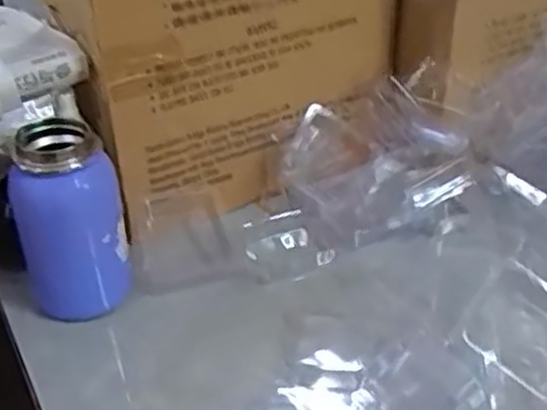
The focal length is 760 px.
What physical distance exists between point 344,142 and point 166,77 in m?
0.209

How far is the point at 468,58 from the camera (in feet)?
2.194

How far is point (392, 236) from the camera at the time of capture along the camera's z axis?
65.6cm

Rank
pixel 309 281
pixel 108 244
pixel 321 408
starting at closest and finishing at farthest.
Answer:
pixel 321 408 → pixel 108 244 → pixel 309 281

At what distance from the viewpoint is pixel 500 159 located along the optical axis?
2.221 ft

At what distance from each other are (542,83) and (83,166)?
0.451 meters

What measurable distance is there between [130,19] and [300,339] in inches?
11.26

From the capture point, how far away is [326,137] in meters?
0.735

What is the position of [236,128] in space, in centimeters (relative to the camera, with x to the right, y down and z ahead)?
(-3.2, -6.8, 67.2)

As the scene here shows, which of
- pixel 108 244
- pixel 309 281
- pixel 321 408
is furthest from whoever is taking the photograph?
pixel 309 281

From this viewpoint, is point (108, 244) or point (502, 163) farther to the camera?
point (502, 163)

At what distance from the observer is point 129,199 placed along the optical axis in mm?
639

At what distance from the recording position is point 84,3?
1.945 feet

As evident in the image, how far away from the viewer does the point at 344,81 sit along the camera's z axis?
2.331ft

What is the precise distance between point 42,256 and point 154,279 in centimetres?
9.7

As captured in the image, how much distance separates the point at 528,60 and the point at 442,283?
0.251m

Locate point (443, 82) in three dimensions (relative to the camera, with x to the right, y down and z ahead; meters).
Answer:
(0.155, -0.112, 0.680)

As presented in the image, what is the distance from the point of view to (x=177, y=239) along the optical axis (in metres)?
0.663

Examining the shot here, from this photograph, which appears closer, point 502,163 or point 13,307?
point 13,307

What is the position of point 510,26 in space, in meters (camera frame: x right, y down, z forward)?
(0.221, -0.166, 0.691)

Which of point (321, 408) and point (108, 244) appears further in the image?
point (108, 244)

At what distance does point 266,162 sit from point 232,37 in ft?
0.416

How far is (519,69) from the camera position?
2.326 ft
